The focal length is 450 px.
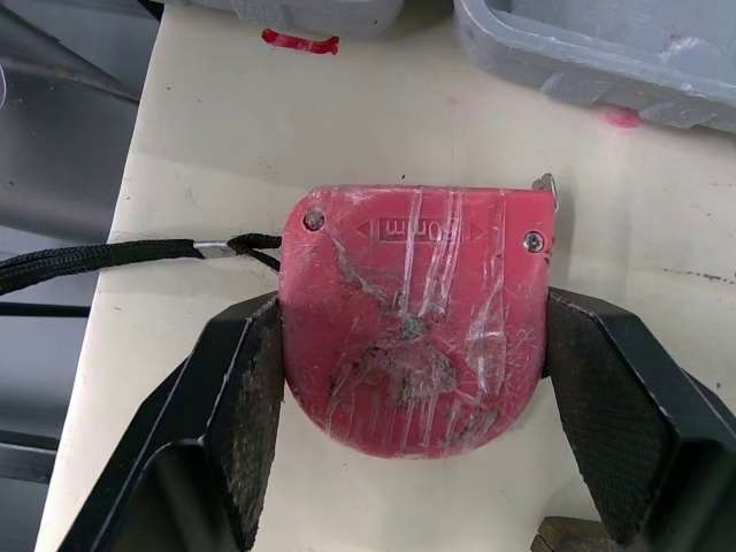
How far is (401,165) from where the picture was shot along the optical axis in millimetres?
104

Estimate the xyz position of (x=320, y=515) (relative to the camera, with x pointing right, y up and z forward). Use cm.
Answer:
(-1.0, -5.1, 9.5)

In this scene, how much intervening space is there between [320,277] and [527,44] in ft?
0.207

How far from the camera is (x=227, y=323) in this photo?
0.257 ft

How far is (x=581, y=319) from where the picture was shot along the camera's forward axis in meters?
0.080

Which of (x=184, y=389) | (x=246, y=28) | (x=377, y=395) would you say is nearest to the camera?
(x=184, y=389)

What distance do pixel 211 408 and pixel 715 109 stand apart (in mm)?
118

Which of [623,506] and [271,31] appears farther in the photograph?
[271,31]

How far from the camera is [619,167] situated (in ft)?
0.357

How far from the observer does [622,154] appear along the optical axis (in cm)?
10.9

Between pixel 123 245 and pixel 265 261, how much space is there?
0.033 metres

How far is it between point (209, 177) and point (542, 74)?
0.078 m

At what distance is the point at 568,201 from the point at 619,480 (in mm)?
64

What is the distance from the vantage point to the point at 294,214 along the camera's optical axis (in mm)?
92

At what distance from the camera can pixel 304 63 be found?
0.356ft

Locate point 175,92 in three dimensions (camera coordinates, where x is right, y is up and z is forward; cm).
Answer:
(-4.5, 4.3, 10.5)

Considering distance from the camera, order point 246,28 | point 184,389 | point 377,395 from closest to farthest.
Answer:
1. point 184,389
2. point 377,395
3. point 246,28

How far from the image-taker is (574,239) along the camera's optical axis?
0.346 ft

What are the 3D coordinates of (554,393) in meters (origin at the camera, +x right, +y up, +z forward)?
(0.038, -0.024, 0.092)

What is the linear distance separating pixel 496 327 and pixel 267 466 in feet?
0.168

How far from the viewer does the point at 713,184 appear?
0.109 m

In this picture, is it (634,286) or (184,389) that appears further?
(634,286)
